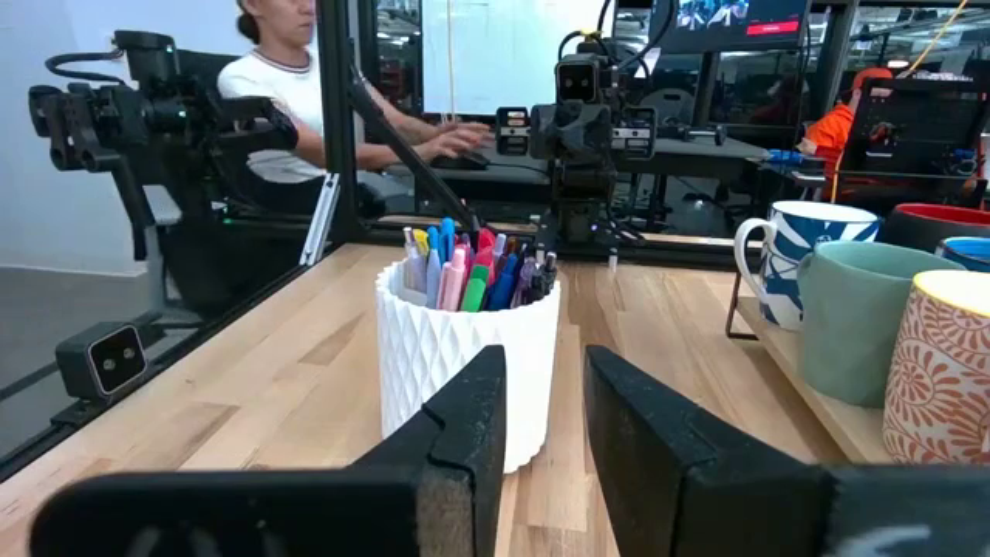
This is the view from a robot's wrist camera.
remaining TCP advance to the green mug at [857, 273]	21.4 centimeters
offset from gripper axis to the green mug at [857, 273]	Right by 22.3 centimeters / down by 5.5 centimeters
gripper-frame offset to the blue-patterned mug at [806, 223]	Right by 24.4 centimeters / down by 4.7 centimeters / forward by 31.6 centimeters
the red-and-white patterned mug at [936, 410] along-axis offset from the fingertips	12.9 centimeters
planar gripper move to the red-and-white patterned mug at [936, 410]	Right by 22.0 centimeters / down by 10.3 centimeters
